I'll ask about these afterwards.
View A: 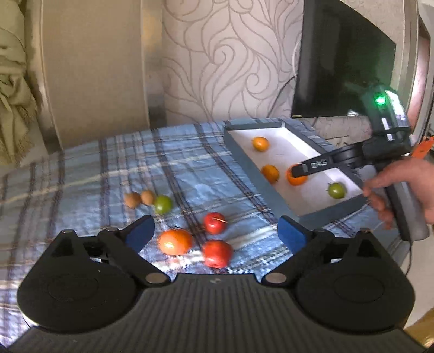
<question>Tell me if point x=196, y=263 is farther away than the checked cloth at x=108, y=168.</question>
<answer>No</answer>
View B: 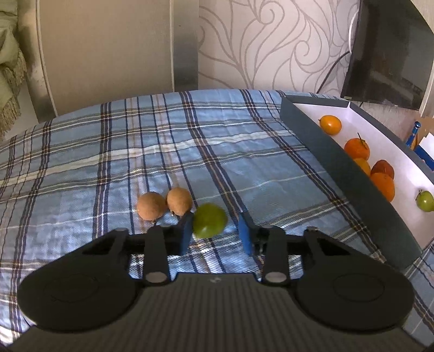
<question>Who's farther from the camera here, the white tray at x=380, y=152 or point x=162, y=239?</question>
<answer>The white tray at x=380, y=152</answer>
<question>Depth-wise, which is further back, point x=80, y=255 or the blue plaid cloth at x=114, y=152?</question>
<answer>The blue plaid cloth at x=114, y=152</answer>
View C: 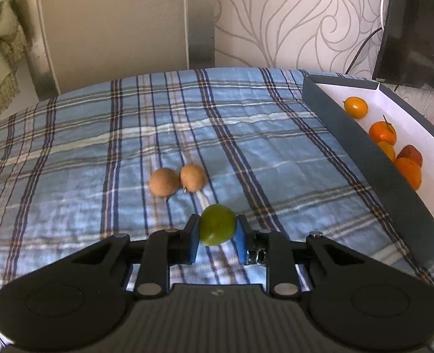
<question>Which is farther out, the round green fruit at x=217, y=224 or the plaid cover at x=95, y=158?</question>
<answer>The plaid cover</answer>
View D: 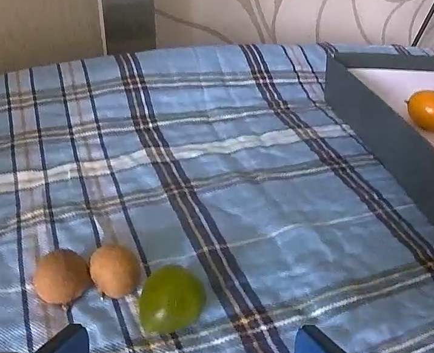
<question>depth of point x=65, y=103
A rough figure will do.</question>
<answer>31 cm</answer>
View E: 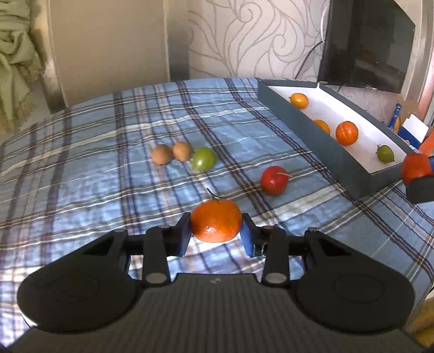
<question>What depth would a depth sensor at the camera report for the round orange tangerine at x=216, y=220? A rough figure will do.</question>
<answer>13 cm</answer>
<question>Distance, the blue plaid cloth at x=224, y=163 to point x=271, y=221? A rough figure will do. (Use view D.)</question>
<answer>6 cm</answer>
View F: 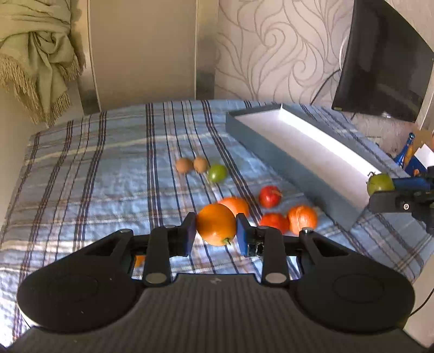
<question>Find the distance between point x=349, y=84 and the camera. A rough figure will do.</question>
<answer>58 cm</answer>
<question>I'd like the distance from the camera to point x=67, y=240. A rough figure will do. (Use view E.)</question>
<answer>15 cm</answer>
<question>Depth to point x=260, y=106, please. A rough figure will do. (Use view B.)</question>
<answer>33 cm</answer>
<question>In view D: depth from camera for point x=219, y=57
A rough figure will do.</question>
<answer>37 cm</answer>
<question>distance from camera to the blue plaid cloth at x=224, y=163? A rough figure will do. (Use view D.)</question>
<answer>29 cm</answer>
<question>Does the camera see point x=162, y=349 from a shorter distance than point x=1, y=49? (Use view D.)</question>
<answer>Yes</answer>
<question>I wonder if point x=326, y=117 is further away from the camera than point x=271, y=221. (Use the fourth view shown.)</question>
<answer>Yes</answer>
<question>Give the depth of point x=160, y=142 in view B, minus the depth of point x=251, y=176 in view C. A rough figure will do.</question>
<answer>4 cm</answer>
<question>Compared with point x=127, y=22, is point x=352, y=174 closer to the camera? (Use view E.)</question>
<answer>Yes</answer>
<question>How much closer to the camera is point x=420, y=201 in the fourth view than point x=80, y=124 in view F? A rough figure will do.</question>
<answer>11 cm</answer>
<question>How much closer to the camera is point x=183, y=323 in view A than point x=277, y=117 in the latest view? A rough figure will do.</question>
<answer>42 cm</answer>
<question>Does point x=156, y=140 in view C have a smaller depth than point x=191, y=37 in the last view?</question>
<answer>Yes</answer>
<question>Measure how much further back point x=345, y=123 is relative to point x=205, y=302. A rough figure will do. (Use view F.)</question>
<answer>46 cm</answer>
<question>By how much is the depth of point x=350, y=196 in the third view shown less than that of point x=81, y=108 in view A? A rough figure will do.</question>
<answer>25 cm</answer>
